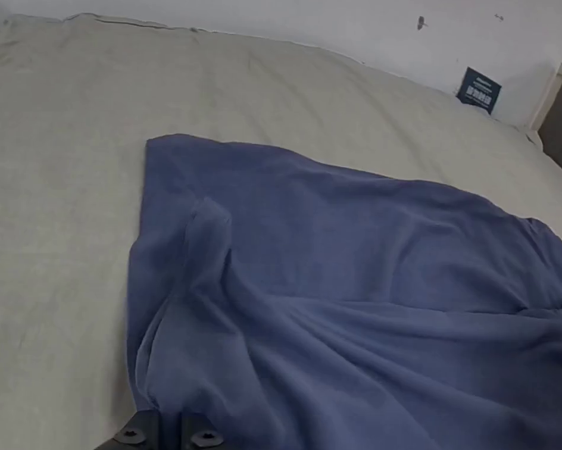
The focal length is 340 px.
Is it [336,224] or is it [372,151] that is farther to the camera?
[372,151]

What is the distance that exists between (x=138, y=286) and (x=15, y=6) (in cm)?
109.7

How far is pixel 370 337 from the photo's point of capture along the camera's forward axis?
0.22 m

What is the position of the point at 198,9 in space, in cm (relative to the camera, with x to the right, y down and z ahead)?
(-18.4, -61.3, 82.4)

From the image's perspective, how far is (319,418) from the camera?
15.6cm

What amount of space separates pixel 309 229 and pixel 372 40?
0.92 meters

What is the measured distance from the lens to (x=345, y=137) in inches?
17.61

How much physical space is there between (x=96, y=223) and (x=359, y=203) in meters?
0.23

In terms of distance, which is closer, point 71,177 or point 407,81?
point 71,177

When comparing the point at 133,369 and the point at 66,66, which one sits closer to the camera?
the point at 133,369

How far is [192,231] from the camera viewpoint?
22.1 centimetres

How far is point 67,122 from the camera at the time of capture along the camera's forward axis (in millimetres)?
309

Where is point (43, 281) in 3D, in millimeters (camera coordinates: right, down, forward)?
(-152, 35, 179)

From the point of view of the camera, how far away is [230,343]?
16.7cm

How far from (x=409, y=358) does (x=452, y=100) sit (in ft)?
3.24

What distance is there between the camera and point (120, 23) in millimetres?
675

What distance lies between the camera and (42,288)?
176 mm

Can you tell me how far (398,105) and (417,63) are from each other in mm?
480

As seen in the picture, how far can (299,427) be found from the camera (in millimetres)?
154

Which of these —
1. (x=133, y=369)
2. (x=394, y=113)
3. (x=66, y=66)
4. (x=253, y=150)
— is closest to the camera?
(x=133, y=369)

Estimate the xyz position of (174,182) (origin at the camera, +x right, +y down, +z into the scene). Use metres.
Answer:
(-0.088, -0.037, 0.274)

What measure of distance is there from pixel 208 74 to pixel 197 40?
24.3cm

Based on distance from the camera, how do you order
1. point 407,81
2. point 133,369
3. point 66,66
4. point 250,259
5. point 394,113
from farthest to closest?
point 407,81
point 394,113
point 66,66
point 250,259
point 133,369
